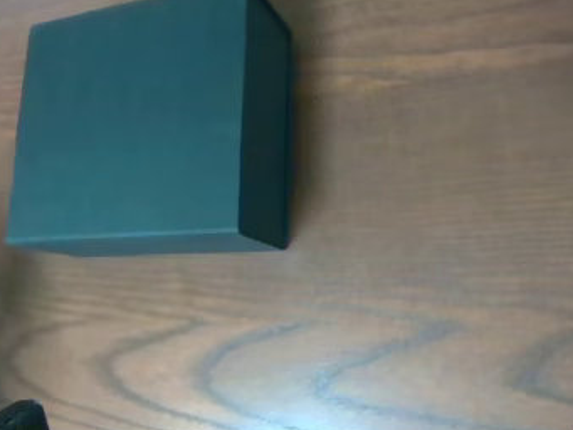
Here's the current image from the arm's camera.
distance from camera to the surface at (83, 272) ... 49.2 cm
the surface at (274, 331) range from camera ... 41.0 cm
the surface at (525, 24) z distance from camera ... 38.8 cm
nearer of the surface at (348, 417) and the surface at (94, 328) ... the surface at (348, 417)
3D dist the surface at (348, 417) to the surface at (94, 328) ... 23.6 cm
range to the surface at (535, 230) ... 35.5 cm
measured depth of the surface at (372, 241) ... 39.7 cm
